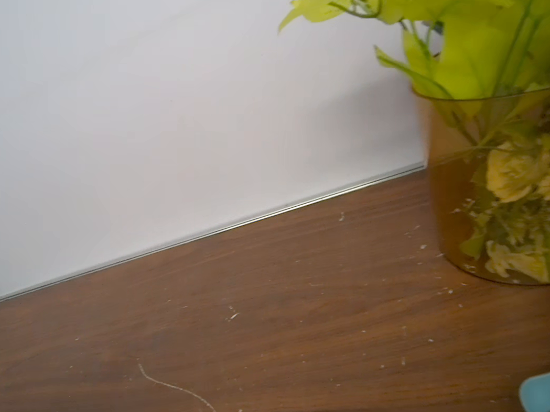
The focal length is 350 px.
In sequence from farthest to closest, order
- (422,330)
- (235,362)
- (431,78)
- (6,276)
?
(6,276), (235,362), (422,330), (431,78)

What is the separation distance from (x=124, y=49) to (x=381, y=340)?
17.43 inches

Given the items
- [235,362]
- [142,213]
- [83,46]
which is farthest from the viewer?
[142,213]

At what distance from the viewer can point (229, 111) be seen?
0.51 m

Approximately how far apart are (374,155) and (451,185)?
0.717ft

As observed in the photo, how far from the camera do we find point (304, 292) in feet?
1.33

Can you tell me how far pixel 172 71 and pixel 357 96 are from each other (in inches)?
9.70

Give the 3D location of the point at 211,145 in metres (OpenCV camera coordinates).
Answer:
(-0.096, -0.082, 0.535)

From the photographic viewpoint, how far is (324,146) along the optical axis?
53.4 centimetres

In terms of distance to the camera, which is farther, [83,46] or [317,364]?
[83,46]

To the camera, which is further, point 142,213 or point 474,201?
point 142,213

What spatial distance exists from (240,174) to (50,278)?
0.47 m

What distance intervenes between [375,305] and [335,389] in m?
0.10

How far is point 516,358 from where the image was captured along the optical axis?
0.887 ft

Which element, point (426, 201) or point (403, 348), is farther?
point (426, 201)

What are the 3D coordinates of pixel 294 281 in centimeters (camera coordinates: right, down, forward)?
(2.3, 8.8, 42.9)

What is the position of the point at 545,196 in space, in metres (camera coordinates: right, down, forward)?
(0.201, -0.005, 0.286)

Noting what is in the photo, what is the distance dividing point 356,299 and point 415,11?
24.0cm

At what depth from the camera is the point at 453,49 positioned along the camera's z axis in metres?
0.26

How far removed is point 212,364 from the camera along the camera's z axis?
0.36m

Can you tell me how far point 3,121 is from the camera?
508 millimetres

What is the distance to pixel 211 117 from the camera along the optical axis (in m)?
0.51

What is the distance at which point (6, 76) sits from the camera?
47.5cm
